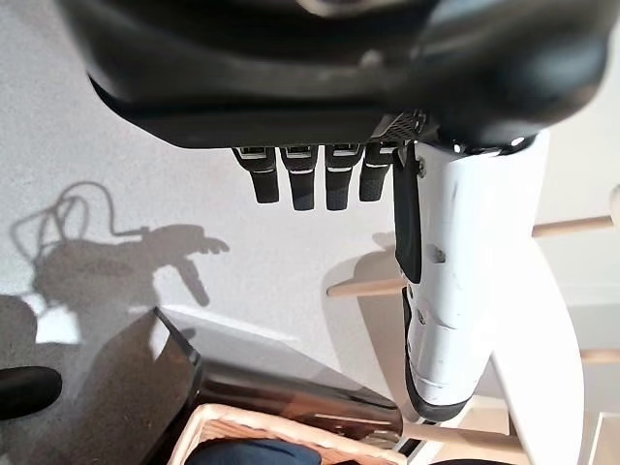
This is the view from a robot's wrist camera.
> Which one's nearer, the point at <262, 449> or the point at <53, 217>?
point at <262, 449>
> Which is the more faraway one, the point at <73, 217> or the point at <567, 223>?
point at <567, 223>
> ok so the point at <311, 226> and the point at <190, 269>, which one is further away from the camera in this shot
point at <311, 226>
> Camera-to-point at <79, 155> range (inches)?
21.4
